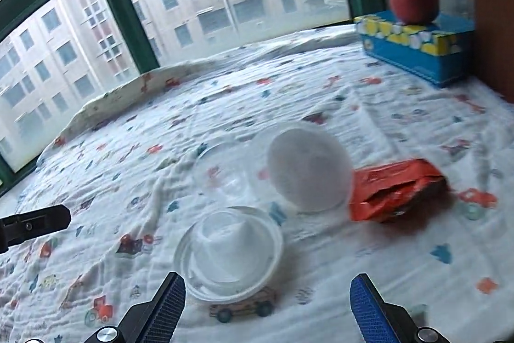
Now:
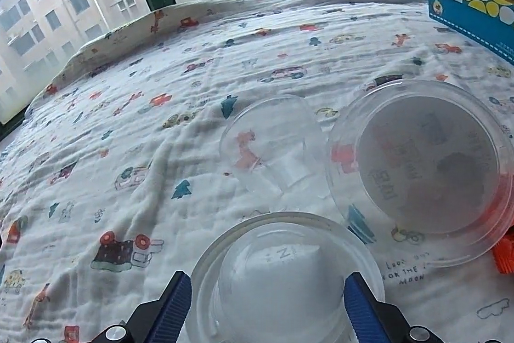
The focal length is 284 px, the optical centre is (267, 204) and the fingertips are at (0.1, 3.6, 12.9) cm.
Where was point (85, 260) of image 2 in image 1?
[110, 253]
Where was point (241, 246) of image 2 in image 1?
[200, 225]
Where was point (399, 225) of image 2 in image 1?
[301, 209]
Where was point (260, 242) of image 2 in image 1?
[216, 224]
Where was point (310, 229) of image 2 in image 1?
[242, 213]
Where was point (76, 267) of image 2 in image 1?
[103, 259]
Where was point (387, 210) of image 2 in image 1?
[293, 201]
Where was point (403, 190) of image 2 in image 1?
[296, 185]
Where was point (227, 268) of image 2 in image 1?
[194, 239]
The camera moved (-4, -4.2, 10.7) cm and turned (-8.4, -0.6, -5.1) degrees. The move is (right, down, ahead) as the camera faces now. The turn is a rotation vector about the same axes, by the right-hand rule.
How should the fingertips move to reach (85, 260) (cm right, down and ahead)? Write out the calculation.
Match in image 1: (110, 253)
Lens distortion: large, but it has little effect on this depth
With the camera's turn undone = (110, 253) rotated by (8.4, 0.6, 5.1) degrees = (114, 197)
Disparity in y = 197 − 260 = -63 px
Pixels from centre = 197 − 204 = -7 px
Depth = (focal length × move down − pixels from centre × move ahead) / disparity = (284 × (-4.2) − (-7) × 10.7) / (-63) = (-1192.8 − (-74.9)) / (-63) = -1117.9 / (-63) = 17.7 cm
Right of the camera ≈ -13.6 cm
Down from the camera ≈ 4.3 cm
Offset = (right, down, depth) − fingertips = (-13.6, 4.3, 17.7) − (0.1, 3.6, 12.9) = (-13.7, 0.7, 4.8) cm
Between the fingers? no
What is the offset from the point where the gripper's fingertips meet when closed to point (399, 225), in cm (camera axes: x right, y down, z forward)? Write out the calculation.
Match in image 1: (301, 209)
Lens distortion: too large to triangulate
Depth ≈ 15.2 cm
Right of the camera ≈ 7.6 cm
Down from the camera ≈ 1.3 cm
Offset = (right, down, depth) − fingertips = (7.6, 1.3, 15.2) − (0.1, 3.6, 12.9) = (7.5, -2.3, 2.3) cm
Between the fingers? no
